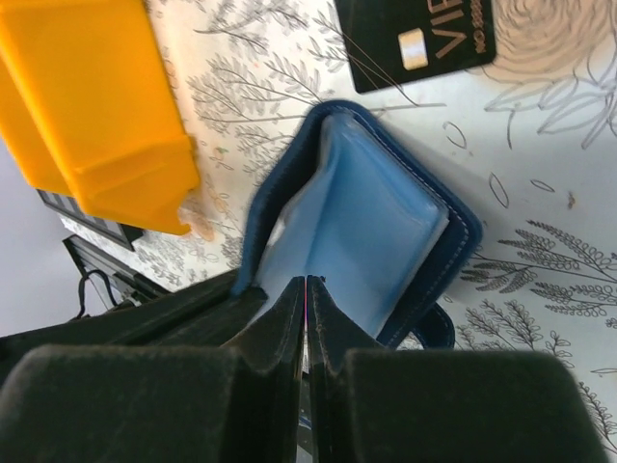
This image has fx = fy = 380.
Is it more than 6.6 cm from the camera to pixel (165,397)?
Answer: no
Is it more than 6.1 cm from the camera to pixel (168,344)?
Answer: yes
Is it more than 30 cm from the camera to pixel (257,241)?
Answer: no
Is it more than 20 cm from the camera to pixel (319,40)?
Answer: no
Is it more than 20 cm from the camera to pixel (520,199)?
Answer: no
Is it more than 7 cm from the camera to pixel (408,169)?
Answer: yes
